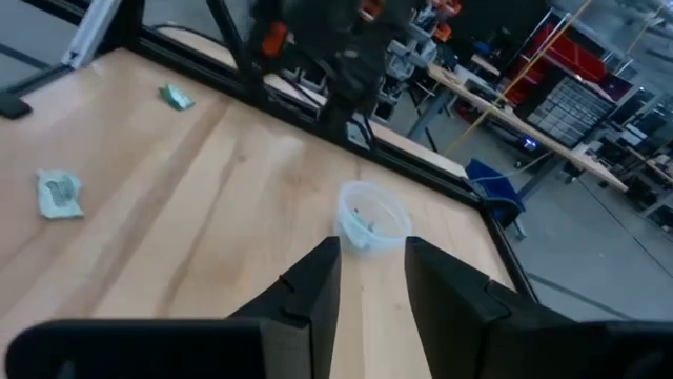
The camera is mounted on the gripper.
Is pixel (545, 206) at less than 100cm from the camera?
Answer:
nope
In this picture, how far from the camera is pixel (109, 241)?
Answer:
29.5cm
Range to pixel (640, 195)?
Answer:
486.7cm
Work out how much farther pixel (564, 305) lies from the camera than pixel (158, 79) does.
Answer:
177.0cm
Could you figure out which of pixel (289, 339) and pixel (309, 188) is farther away?
Answer:
pixel (309, 188)
Next, the distance between pixel (564, 305) and pixel (109, 241).
Answer:
273.3cm
Pixel (640, 195) is how far from pixel (289, 339)?
Answer:
651.8cm
